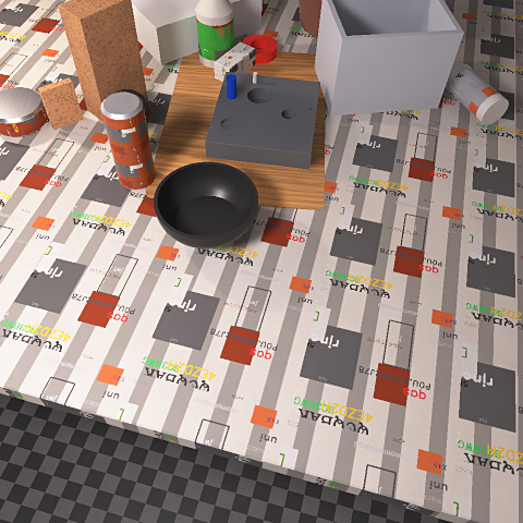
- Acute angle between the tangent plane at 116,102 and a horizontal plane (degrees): 0
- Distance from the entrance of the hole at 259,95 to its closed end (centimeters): 2.0
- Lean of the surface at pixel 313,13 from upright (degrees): 7
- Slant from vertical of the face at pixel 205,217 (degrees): 90
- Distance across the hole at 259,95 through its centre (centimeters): 4.0
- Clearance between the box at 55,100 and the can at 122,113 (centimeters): 13.9
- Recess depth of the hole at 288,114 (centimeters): 1.4
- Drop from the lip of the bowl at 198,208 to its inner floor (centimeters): 4.2
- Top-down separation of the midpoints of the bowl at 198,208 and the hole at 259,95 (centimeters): 25.0
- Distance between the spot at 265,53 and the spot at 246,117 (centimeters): 18.9
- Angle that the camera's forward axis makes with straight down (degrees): 36
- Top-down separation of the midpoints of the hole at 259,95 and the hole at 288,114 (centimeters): 6.3
